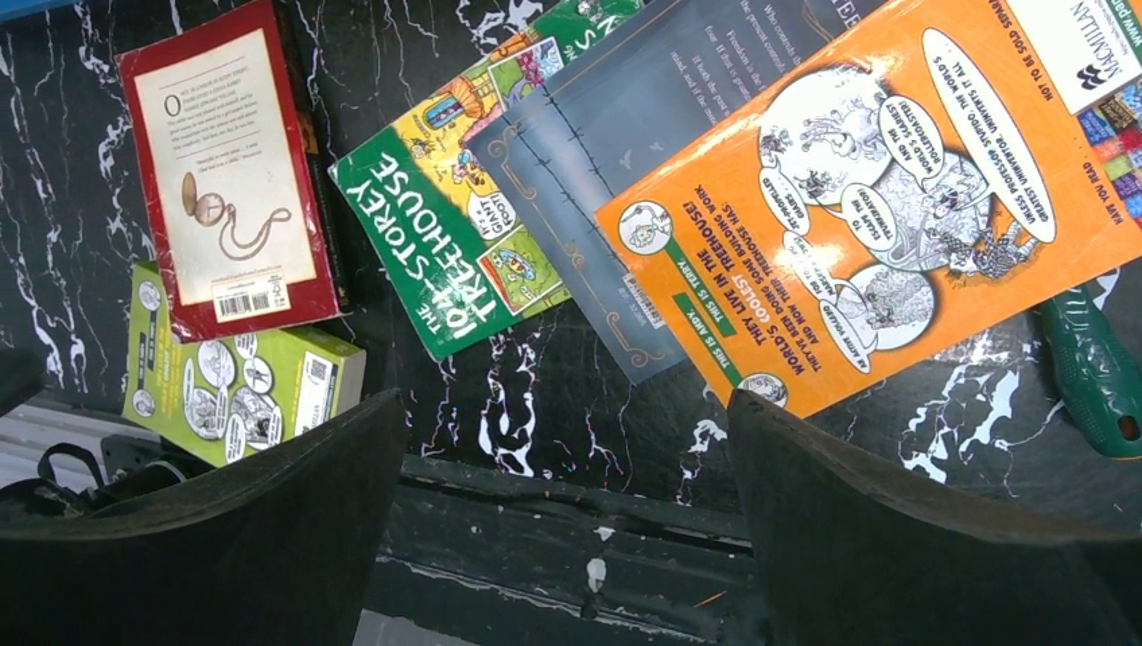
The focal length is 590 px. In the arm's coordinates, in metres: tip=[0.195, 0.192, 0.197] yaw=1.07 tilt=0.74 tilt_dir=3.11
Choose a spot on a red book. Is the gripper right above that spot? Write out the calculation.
Red book: pixel (236, 191)
Spot straight below the gripper: (655, 310)
Gap right in the image ~ -0.285 m
Gap up in the image ~ 0.054 m
Image right, in the arm's axes = (cos(yaw), sin(yaw)) = (cos(1.07), sin(1.07)) = (0.480, 0.877)
Image up, in the arm's axes = (-sin(yaw), cos(yaw)) = (-0.877, 0.480)
Move = gap right * image right + gap up * image up = -0.285 * (0.480, 0.877) + 0.054 * (-0.877, 0.480) = (-0.184, -0.224) m
New position = tip + move = (0.195, 0.192) + (-0.184, -0.224) = (0.011, -0.032) m
Distance to move = sqrt((-0.184)**2 + (-0.224)**2) = 0.290 m
Lined up (within 0.02 m)? 0.290 >= 0.02, so no
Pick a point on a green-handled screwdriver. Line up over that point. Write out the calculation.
Green-handled screwdriver: pixel (1096, 369)
Spot straight below the gripper: (655, 310)
Gap right in the image ~ 0.177 m
Gap up in the image ~ -0.022 m
Image right, in the arm's axes = (cos(yaw), sin(yaw)) = (cos(1.07), sin(1.07)) = (0.480, 0.877)
Image up, in the arm's axes = (-sin(yaw), cos(yaw)) = (-0.877, 0.480)
Move = gap right * image right + gap up * image up = 0.177 * (0.480, 0.877) + (-0.022) * (-0.877, 0.480) = (0.104, 0.145) m
New position = tip + move = (0.195, 0.192) + (0.104, 0.145) = (0.299, 0.337) m
Distance to move = sqrt(0.104**2 + 0.145**2) = 0.178 m
Already lined up (within 0.02 m)? 0.178 >= 0.02, so no
